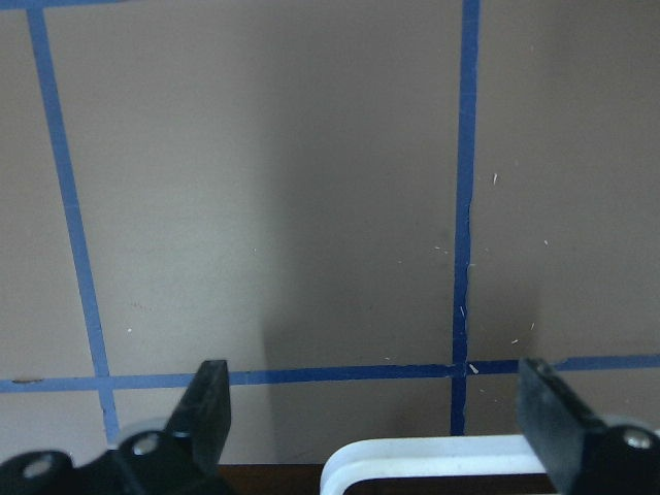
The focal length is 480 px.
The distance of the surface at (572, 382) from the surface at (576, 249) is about 9 cm.
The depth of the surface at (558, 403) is 11 cm.
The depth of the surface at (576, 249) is 30 cm.
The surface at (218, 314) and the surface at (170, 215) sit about 7 cm from each other.
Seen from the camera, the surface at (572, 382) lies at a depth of 32 cm.
